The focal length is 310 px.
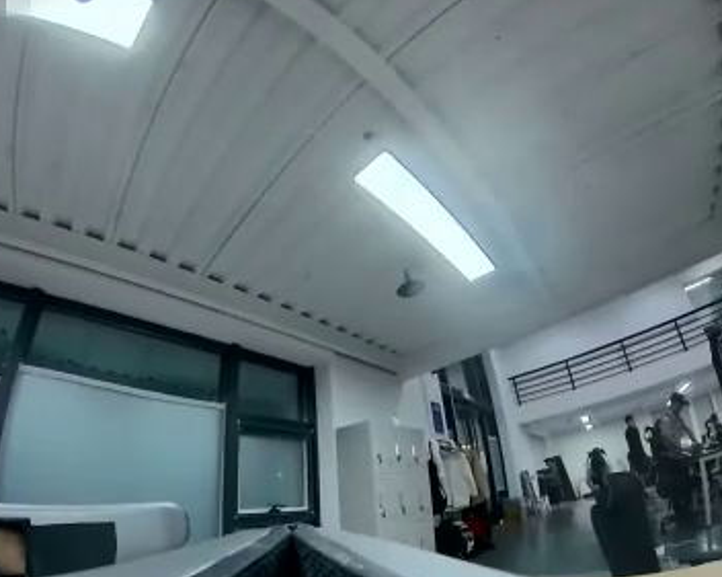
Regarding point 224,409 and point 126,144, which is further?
point 224,409

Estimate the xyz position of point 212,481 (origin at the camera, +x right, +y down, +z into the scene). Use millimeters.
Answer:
(-1112, 1443, 1874)

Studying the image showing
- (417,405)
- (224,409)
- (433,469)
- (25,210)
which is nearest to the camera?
(25,210)

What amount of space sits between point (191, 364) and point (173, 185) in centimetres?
146.4

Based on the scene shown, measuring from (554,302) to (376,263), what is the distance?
1.86m

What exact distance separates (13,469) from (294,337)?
7.844 feet

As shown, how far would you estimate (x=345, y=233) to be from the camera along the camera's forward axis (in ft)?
7.13

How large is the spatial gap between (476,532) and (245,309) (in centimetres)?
395.9

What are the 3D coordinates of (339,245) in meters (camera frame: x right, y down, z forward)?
(-0.147, -0.307, 2.260)

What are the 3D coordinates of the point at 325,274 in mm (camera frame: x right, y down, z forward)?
(-278, -117, 2488)

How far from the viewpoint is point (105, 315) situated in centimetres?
189.1

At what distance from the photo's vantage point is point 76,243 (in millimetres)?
1625

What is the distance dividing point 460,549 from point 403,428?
1797 mm

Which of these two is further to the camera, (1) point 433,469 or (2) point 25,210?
(1) point 433,469

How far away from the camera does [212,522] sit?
1696mm

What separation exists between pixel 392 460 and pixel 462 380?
432.3 cm

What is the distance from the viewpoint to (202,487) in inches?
70.63

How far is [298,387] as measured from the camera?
309.6 cm

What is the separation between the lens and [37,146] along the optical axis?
1.15 m

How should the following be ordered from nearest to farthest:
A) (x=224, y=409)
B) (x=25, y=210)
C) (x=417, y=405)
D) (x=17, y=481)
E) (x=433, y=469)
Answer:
1. (x=17, y=481)
2. (x=25, y=210)
3. (x=224, y=409)
4. (x=433, y=469)
5. (x=417, y=405)

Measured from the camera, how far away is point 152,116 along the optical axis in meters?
1.30

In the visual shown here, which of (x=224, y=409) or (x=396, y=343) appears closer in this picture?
(x=224, y=409)

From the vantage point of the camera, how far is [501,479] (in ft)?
19.67
